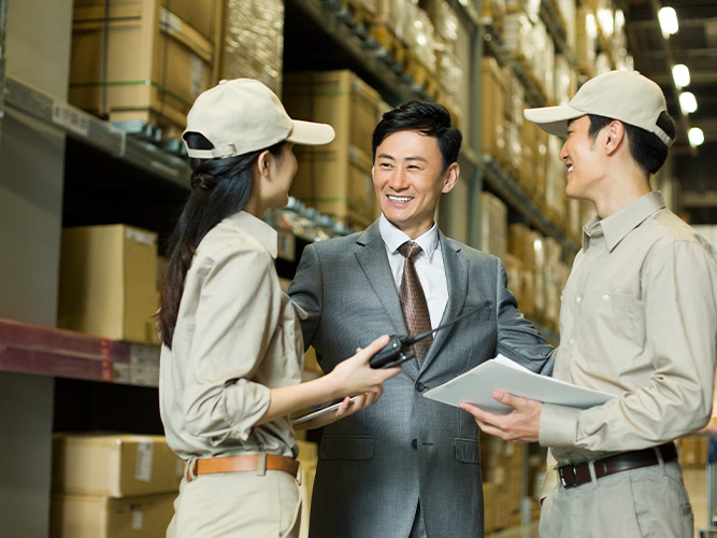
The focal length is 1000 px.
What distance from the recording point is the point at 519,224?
9.84 m

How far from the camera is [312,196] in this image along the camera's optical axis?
5.60 metres

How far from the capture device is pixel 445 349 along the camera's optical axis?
281cm

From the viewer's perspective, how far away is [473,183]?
8091 millimetres

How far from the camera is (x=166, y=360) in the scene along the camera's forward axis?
212 centimetres

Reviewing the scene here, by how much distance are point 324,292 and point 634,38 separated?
1932 centimetres

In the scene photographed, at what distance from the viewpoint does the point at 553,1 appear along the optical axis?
10493 millimetres

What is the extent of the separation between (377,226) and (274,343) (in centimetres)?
101

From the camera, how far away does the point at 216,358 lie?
1.93 meters

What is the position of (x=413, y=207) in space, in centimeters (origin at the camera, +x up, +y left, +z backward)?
(18, -16, -294)

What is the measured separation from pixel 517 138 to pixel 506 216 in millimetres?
1297

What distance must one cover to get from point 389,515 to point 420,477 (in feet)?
0.44

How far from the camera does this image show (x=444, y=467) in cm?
276

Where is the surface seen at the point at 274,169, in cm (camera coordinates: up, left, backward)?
(22, 18, -221)

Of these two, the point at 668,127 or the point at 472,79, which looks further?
the point at 472,79

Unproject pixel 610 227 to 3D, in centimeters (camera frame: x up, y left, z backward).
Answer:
(10, -60, -239)

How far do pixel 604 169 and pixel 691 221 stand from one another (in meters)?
30.4

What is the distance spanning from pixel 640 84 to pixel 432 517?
1.24 meters

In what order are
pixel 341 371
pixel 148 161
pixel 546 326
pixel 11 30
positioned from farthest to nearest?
pixel 546 326, pixel 148 161, pixel 11 30, pixel 341 371

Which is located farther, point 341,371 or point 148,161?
point 148,161

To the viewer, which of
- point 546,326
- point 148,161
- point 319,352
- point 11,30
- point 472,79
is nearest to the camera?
point 319,352

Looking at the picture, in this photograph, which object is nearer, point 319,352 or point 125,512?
point 319,352

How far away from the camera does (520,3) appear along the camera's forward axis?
360 inches
